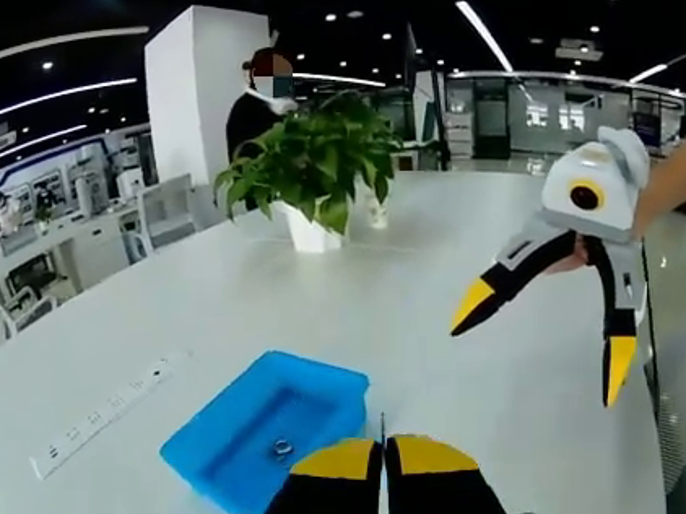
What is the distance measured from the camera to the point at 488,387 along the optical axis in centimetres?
31.6

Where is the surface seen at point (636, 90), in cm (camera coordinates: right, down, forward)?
(476.1, -299.2, 366.9)

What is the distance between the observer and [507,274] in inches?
9.79

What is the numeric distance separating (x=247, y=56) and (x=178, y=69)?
0.75 metres

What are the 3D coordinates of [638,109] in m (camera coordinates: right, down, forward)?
(4.808, -2.655, 3.776)

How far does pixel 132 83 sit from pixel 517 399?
5.86 meters

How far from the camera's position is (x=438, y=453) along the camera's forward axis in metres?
0.09

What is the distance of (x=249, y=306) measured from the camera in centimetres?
56.4

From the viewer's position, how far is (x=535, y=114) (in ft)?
15.91

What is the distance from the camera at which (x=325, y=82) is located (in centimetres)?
526.4

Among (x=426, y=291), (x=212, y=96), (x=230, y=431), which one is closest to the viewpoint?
(x=230, y=431)

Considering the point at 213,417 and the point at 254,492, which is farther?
the point at 213,417

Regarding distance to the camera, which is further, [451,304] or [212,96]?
[212,96]

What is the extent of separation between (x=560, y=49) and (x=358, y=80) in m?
3.54

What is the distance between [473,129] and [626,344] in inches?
242.19

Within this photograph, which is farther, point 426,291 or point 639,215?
point 426,291

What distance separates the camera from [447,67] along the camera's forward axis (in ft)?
17.12

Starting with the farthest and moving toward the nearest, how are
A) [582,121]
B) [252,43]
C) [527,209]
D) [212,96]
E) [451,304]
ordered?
[582,121], [252,43], [212,96], [527,209], [451,304]

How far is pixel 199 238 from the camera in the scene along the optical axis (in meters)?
1.06

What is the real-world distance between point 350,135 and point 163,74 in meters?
3.33

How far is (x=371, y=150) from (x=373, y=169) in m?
0.04

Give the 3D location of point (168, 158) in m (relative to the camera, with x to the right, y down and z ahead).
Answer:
(-1.842, -1.044, 3.174)

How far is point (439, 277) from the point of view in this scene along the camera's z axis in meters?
0.58
